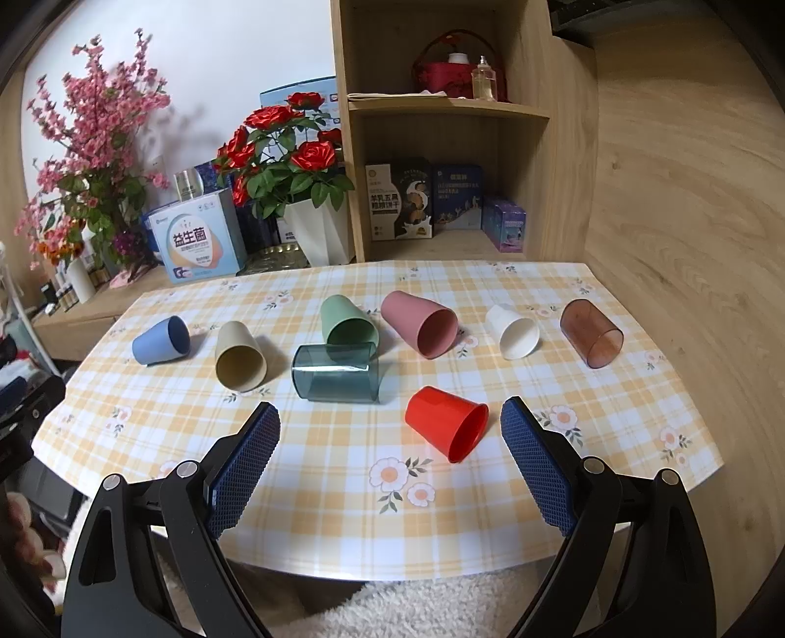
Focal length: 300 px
Query: If only the left half of the picture were kept, would the white cup near (516,335) be cropped out?
Result: Yes
Query: If a tool must reach the blue cup near (167,342) from the side not facing the white cup near (516,335), is that left or right, from the camera's view?
Result: Left
Query: Moving straight at a fixed speed, which of the beige cup near (241,366) or the red cup near (448,421) would take the camera fewer seconds to touch?
Result: The red cup
Query: False or true: from the camera, it is false that the pink cup near (412,317) is left of the blue cup near (167,342)?
Result: True
